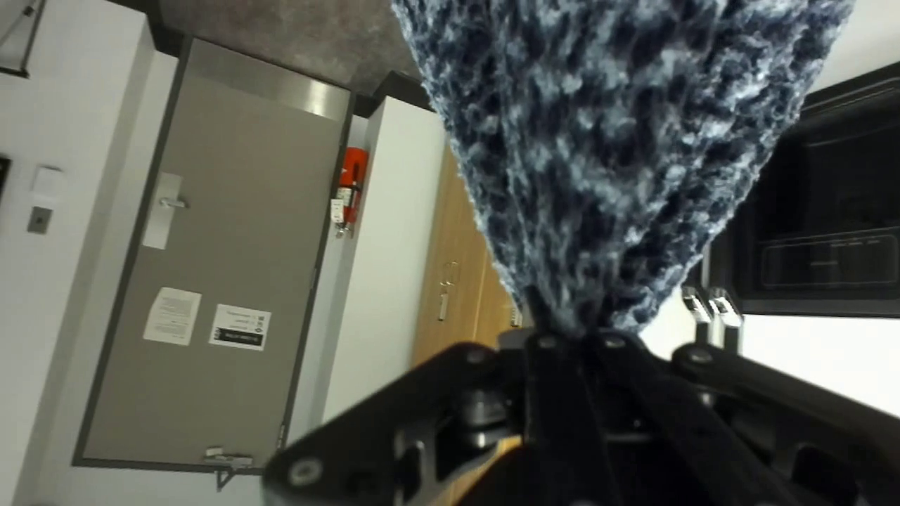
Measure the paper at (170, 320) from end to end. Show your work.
Real size ≈ 28.8 cm
Opposite edges: (165, 342), (178, 289)
Size in the image = √((178 - 165)² + (342 - 289)²) = 55 px
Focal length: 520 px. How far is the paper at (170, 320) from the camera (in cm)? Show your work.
Distance from the camera = focal length · real size / size in the image = 520 · 28.8 / 55 = 272.3 cm
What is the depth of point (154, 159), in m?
2.800
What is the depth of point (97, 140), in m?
2.481
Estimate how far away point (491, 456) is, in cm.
12.2
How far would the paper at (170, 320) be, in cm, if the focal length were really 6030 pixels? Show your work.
Distance from the camera = focal length · real size / size in the image = 6030 · 28.8 / 55 = 3157.5 cm
